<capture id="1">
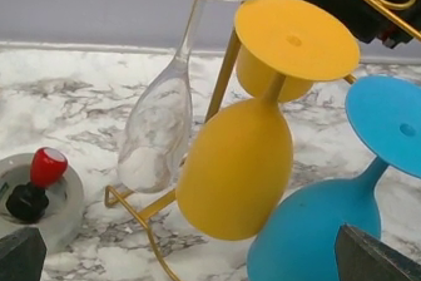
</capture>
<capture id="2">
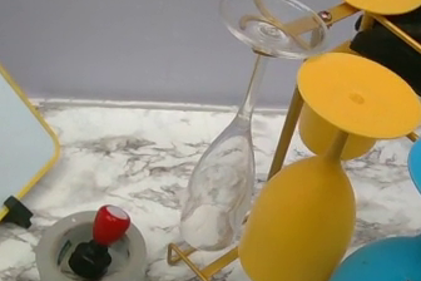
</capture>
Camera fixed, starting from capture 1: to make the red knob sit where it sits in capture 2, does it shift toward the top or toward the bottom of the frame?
toward the bottom
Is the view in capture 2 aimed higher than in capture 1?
yes
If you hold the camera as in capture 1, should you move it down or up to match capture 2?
up
